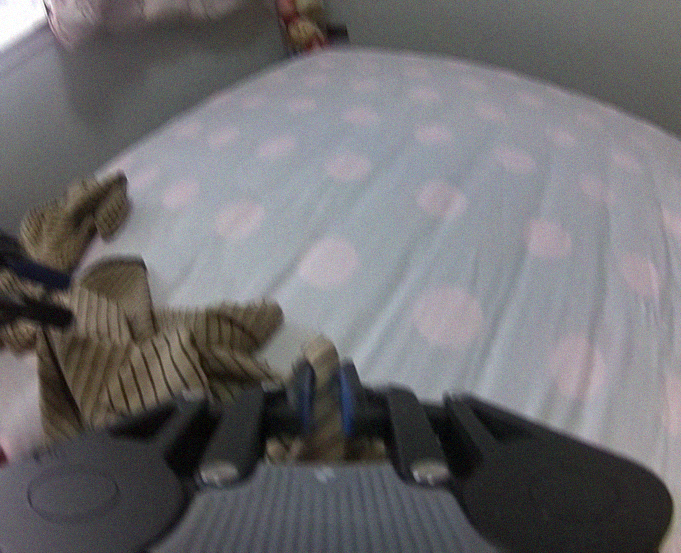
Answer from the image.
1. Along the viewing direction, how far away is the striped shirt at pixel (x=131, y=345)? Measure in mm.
270 mm
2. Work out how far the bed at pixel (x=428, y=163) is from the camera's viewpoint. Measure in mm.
514 mm
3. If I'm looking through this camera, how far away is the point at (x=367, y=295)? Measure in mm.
365 mm
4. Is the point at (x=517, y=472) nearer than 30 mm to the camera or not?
nope
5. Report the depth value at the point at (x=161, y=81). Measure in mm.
1288 mm
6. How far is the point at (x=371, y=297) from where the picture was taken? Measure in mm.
362 mm
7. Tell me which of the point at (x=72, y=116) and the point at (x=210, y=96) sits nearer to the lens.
the point at (x=72, y=116)
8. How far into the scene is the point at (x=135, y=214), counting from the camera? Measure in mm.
518 mm
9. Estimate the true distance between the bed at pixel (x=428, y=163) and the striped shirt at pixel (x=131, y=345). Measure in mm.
457 mm
